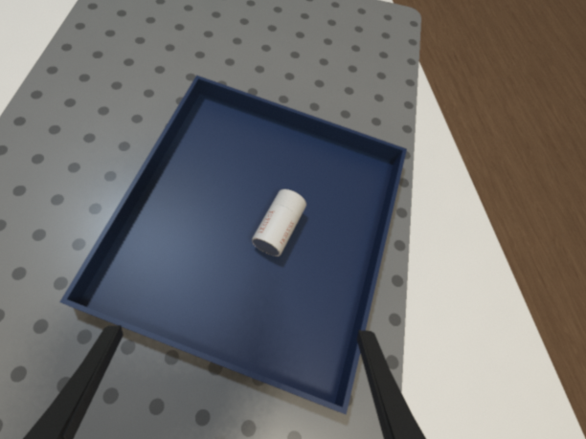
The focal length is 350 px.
[request] What's the distance to the tray at (209, 256) from the camera position?
(a) 14.5 centimetres
(b) 28.1 centimetres
[reply] b
[request] What's the distance to the point at (350, 208) from the camera position?
(a) 63.6 centimetres
(b) 32.1 centimetres
(c) 125.9 centimetres
[reply] b
[request] What's the distance to the point at (276, 421) from the camera position?
(a) 11.7 centimetres
(b) 5.6 centimetres
(c) 24.5 centimetres
[reply] c
[request] What's the distance to the point at (225, 178) from the camera position?
(a) 10.0 centimetres
(b) 21.3 centimetres
(c) 14.6 centimetres
(d) 31.2 centimetres
[reply] d
[request] What's the distance to the battery at (279, 222) from the camera position?
(a) 95.9 centimetres
(b) 51.4 centimetres
(c) 179.0 centimetres
(d) 27.5 centimetres
[reply] d
[request] What's the distance to the point at (460, 288) from the camera position?
(a) 15.7 centimetres
(b) 62.0 centimetres
(c) 31.2 centimetres
[reply] c
[request] Looking at this photo, is the point at (361, 407) or the point at (351, 204) farther from where the picture was taken?
(a) the point at (351, 204)
(b) the point at (361, 407)
[reply] a
[request] How far away does the point at (555, 404) sit from the point where this was shot?
(a) 28.6 centimetres
(b) 17.0 centimetres
[reply] a
